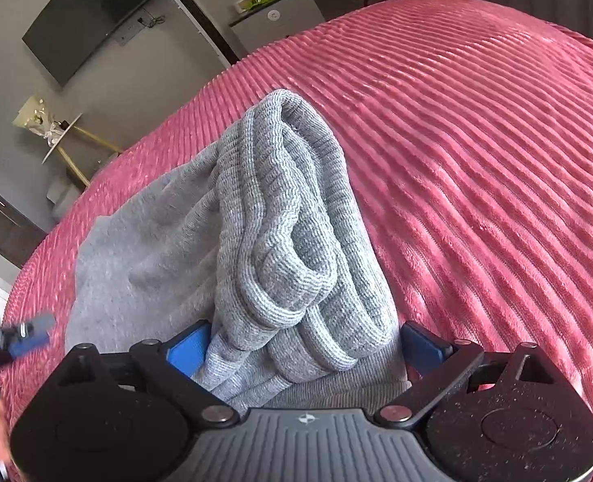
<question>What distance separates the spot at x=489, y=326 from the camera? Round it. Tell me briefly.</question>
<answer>The depth of the spot at x=489, y=326 is 0.12m.</answer>
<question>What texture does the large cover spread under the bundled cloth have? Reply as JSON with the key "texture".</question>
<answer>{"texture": "ribbed"}</answer>
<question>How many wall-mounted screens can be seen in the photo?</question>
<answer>There is one wall-mounted screen.</answer>
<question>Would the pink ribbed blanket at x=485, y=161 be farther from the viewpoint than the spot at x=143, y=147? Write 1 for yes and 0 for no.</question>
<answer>0</answer>
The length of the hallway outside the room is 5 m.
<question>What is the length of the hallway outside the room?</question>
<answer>The hallway outside the room is 5 m long.</answer>
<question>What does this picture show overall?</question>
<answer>A robotic gripper is positioned at a bundled piece of cloth lying on a bed-like surface in a room.</answer>
